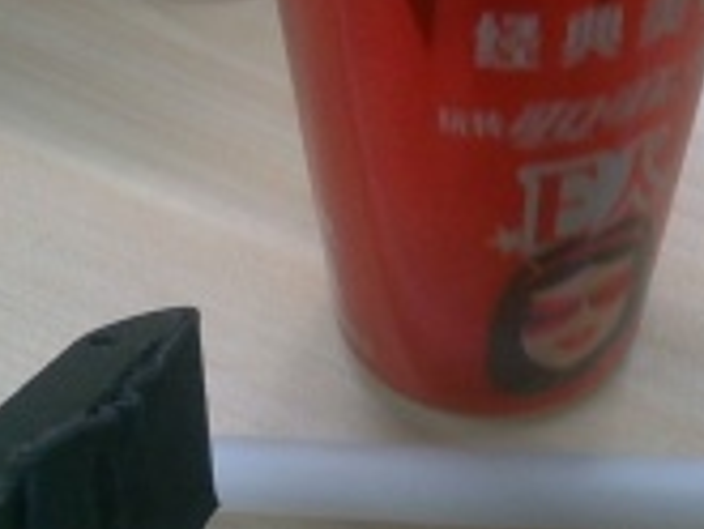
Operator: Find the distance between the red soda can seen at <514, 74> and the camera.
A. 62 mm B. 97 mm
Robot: B. 97 mm
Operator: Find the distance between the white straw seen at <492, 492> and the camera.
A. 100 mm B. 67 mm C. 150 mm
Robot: C. 150 mm
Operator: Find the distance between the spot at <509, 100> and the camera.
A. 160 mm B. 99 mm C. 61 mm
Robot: B. 99 mm
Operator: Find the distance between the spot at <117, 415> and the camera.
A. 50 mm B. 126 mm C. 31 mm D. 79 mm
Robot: D. 79 mm
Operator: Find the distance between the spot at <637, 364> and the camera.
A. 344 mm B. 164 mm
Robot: B. 164 mm
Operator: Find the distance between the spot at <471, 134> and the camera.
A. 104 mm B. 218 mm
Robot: A. 104 mm
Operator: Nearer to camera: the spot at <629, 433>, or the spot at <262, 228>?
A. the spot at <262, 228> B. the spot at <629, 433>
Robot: B. the spot at <629, 433>
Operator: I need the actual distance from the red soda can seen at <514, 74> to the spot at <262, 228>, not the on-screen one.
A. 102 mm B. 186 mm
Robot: A. 102 mm
